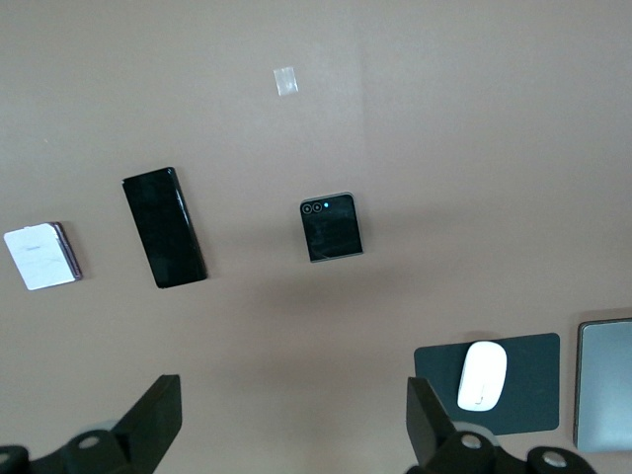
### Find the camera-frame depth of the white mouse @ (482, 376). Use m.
0.530 metres

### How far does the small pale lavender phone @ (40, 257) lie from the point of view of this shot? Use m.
0.518 metres

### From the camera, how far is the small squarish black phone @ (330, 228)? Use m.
0.504 metres

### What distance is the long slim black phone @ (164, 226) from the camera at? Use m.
0.510 metres

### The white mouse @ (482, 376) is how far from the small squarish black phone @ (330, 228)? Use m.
0.297 metres

